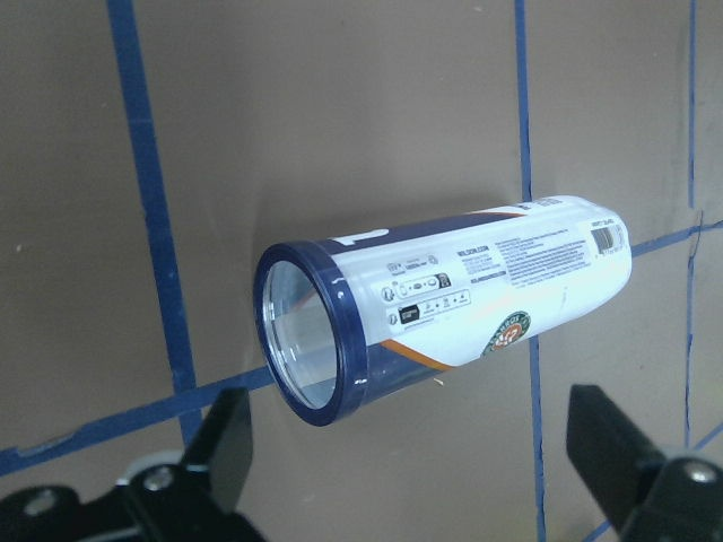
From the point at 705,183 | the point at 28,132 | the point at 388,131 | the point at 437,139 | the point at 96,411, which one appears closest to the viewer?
the point at 28,132

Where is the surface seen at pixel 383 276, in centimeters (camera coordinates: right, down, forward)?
(0.5, 0.3, 20.7)

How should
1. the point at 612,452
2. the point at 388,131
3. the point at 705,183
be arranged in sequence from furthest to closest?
the point at 705,183, the point at 388,131, the point at 612,452

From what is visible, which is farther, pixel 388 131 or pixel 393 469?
pixel 393 469

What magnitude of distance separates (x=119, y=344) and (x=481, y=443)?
241 mm

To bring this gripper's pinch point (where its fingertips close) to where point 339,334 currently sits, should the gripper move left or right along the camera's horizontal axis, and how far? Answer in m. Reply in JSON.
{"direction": "left", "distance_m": 0.023}

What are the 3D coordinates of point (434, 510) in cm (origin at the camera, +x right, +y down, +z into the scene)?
(4.0, 15.4, 33.5)

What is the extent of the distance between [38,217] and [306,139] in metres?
0.12

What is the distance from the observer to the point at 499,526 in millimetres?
376

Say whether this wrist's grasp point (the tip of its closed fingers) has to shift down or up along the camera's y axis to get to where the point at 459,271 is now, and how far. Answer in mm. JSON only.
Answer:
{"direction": "up", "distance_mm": 38}

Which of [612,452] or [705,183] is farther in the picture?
[705,183]

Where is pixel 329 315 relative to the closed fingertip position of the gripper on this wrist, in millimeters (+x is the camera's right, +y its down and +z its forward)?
(-27, -22, 35)

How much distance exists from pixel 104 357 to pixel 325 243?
10.1 cm

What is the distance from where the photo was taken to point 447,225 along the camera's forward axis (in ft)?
0.82

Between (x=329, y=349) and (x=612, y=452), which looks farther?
(x=329, y=349)

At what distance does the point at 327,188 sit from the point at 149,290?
0.10m

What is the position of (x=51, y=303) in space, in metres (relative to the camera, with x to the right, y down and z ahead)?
(-0.122, 0.013, 0.201)

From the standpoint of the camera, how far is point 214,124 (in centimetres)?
23.1

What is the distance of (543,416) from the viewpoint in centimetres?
39.4

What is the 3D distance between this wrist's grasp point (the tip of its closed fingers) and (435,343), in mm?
60

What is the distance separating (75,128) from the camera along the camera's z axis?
201 millimetres

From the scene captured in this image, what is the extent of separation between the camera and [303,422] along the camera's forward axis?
0.27 metres

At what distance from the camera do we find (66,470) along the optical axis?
209mm

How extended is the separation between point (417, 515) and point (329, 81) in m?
0.26

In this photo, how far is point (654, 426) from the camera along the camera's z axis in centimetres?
50.2

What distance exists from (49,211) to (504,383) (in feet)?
0.94

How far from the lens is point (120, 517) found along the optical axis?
9.3cm
